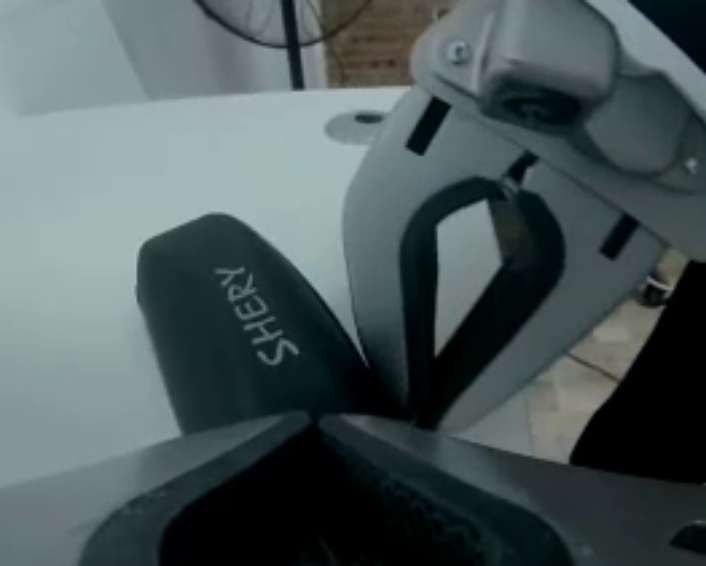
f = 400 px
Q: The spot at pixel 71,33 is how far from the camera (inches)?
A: 20 inches.
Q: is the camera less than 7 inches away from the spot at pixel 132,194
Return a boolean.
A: False
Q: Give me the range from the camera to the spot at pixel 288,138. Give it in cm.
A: 32 centimeters.
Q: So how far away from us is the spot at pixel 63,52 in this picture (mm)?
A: 491 millimeters.
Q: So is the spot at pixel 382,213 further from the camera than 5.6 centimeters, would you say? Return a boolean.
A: True
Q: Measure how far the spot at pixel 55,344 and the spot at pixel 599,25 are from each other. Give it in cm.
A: 27 centimeters.
